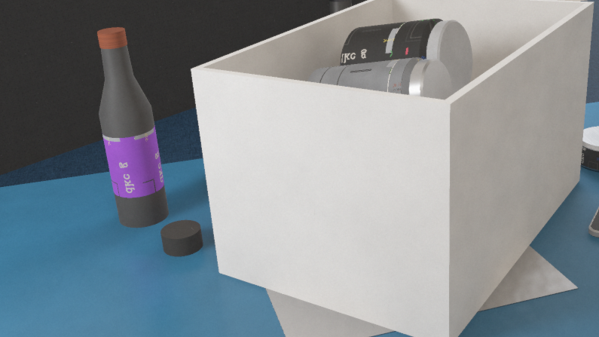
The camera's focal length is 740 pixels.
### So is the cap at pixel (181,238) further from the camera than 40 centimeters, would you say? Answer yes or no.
yes

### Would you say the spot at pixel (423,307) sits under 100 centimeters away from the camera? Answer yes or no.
yes

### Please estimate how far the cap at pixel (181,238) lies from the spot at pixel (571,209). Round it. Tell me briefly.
44 centimeters

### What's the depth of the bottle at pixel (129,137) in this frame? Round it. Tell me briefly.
Somewhere near 84 centimeters.

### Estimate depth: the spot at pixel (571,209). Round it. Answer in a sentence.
That's 84 centimeters.

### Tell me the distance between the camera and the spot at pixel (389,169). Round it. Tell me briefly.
Close to 60 centimeters.

